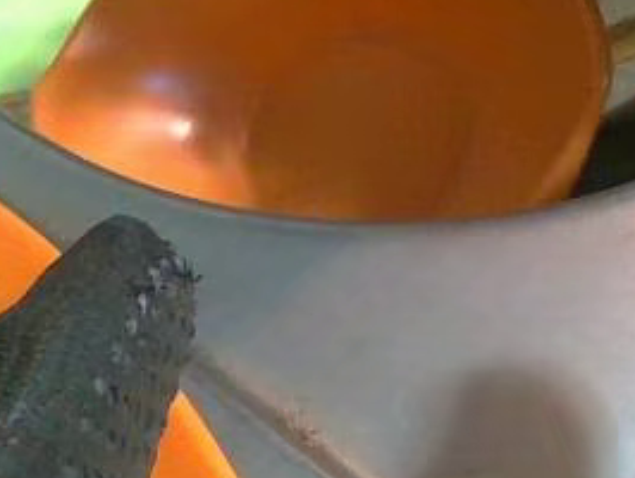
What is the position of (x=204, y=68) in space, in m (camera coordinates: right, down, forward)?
(-0.037, -0.055, 0.317)

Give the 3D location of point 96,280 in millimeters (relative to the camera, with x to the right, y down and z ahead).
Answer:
(-19, 4, 88)

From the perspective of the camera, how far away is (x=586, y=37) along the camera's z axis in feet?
0.780

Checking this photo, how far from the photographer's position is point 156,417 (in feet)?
0.296

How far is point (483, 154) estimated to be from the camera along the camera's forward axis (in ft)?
0.859

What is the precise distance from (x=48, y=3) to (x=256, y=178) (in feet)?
0.522

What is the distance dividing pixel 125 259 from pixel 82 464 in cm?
2.4

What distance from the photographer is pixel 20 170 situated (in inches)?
6.73

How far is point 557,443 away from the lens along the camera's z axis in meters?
0.133

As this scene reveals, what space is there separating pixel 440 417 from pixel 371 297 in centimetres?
2.3

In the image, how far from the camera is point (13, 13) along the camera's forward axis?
16.01 inches

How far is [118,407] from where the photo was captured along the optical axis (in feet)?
0.265

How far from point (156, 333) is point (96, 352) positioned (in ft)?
0.037

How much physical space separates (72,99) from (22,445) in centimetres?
25.4

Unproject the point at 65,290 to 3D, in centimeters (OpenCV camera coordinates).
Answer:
(-2.2, 0.5, 8.5)

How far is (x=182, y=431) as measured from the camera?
0.117 m

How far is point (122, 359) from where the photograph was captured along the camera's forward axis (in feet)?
0.272
